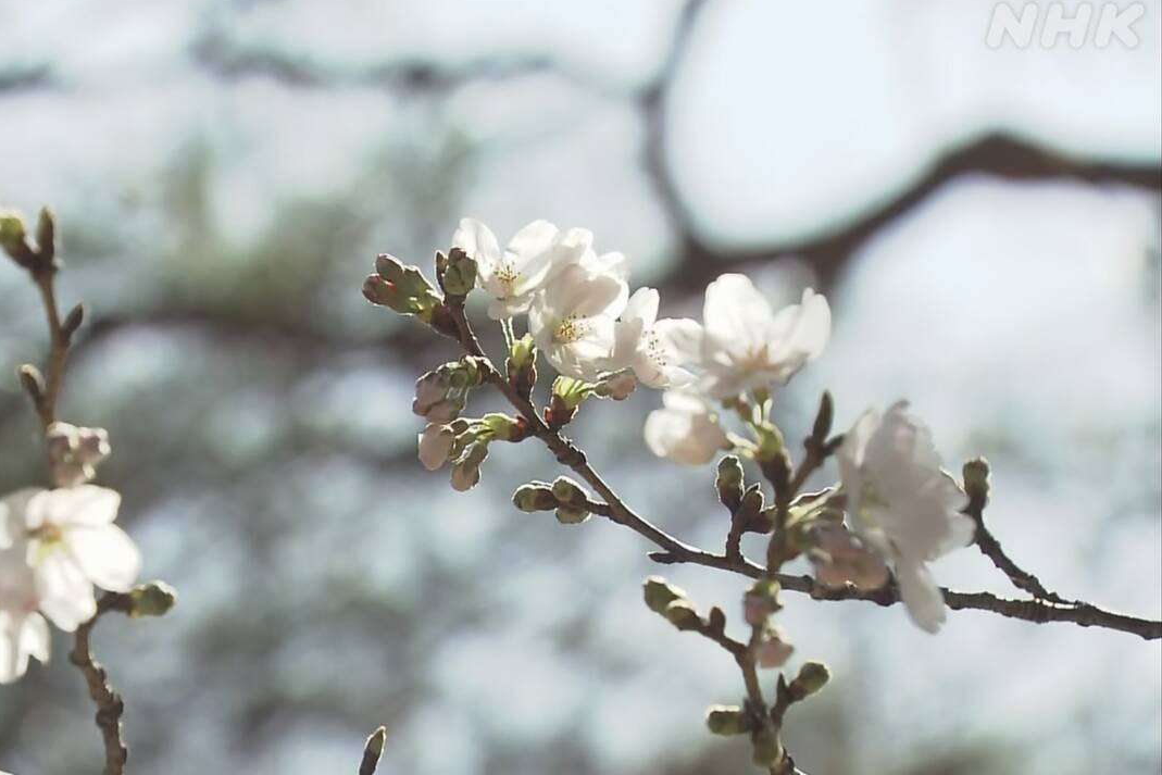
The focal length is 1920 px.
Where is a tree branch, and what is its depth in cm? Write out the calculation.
Position in the image: (752, 571)
Endpoints: (462, 342), (1158, 637)
Span in the image = √((1158 − 462)² + (637 − 342)²) = 756 px
Physical span ≈ 15.4 cm
Distance = focal length × physical span ÷ span in the image = 1920 × 15.4 ÷ 756 = 39.1 cm
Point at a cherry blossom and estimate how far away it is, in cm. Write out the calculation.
Position in the image: (902, 503)
Endpoints: (874, 409), (938, 629)
Span in the image = √((938 − 874)² + (629 − 409)²) = 229 px
Physical span ≈ 4.0 cm
Distance = focal length × physical span ÷ span in the image = 1920 × 4.0 ÷ 229 = 33.5 cm
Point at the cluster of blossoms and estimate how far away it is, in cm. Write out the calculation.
Position in the image: (690, 385)
Endpoints: (382, 260), (971, 527)
Span in the image = √((971 − 382)² + (527 − 260)²) = 647 px
Physical span ≈ 12.2 cm
Distance = focal length × physical span ÷ span in the image = 1920 × 12.2 ÷ 647 = 36.2 cm
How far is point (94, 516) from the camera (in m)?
0.339
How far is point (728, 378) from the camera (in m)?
0.350
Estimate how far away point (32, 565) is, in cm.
34.0
